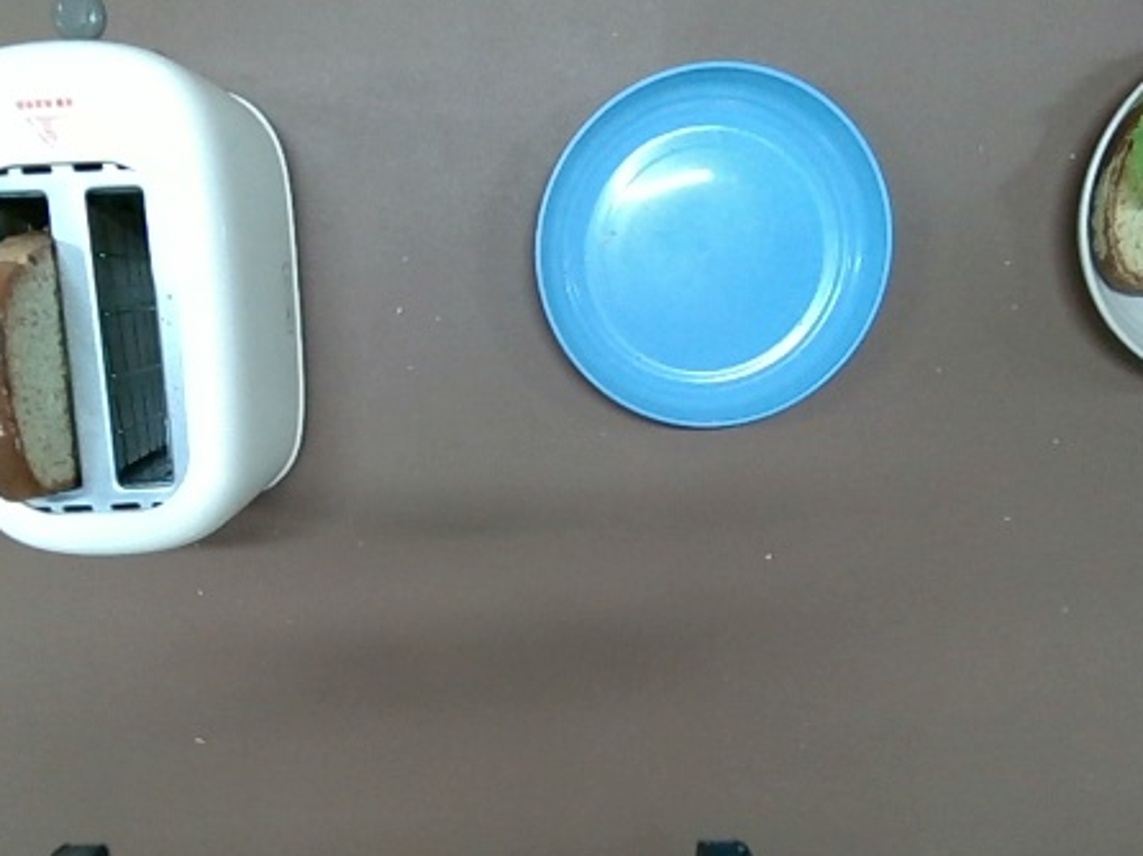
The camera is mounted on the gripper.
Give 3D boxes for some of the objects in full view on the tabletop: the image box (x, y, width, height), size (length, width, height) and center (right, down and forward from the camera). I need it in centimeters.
1. blue plate: [536, 62, 356, 366]; [19.2, 19.1, 1.9]; [7.8, -10.0, 58.0] cm

